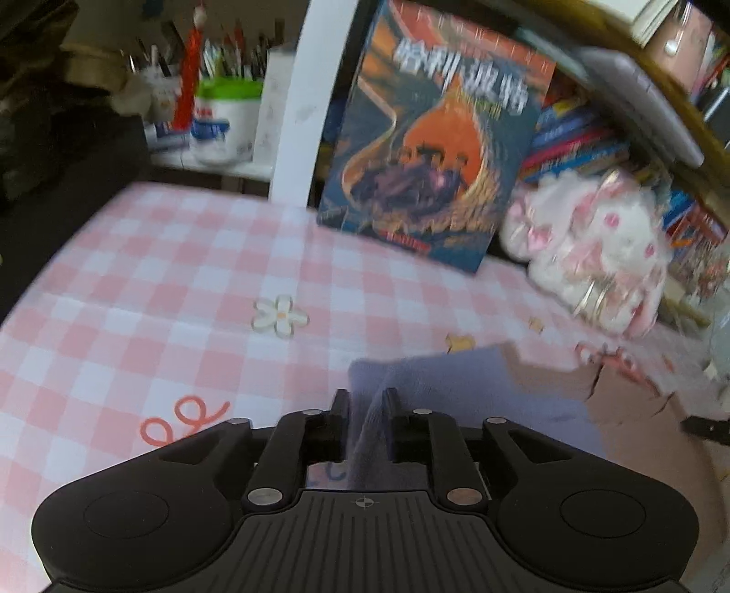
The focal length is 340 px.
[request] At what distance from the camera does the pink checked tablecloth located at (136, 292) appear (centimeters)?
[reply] 20.2 centimeters.
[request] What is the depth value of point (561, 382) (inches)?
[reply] 9.7 inches.
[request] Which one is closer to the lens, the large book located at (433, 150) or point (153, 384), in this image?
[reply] Point (153, 384).
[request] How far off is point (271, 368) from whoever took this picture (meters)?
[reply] 0.197 meters.
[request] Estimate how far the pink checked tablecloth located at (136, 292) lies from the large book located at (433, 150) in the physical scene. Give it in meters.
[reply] 0.264 meters.
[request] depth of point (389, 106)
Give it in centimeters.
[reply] 25.1 centimeters.
